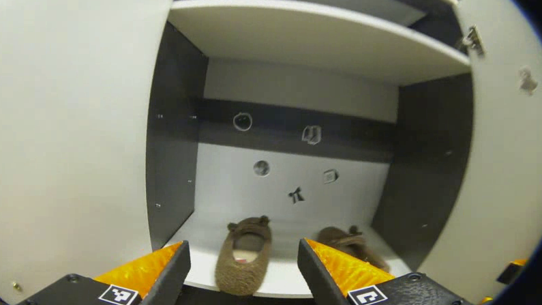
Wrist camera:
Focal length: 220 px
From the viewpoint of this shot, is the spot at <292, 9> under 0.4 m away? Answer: yes
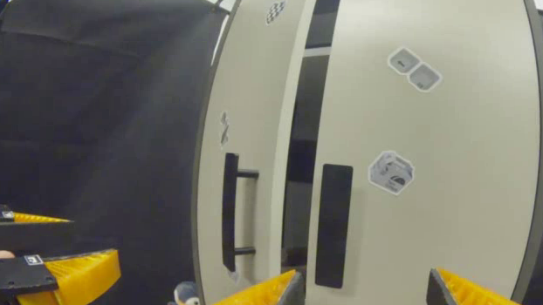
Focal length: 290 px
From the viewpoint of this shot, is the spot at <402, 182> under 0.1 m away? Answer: no
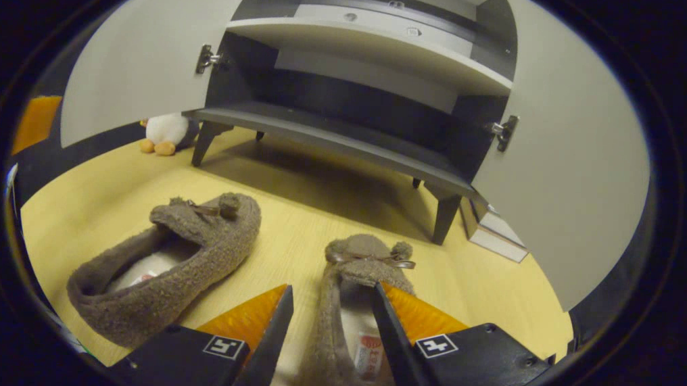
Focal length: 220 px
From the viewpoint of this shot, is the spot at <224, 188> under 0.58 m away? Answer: yes
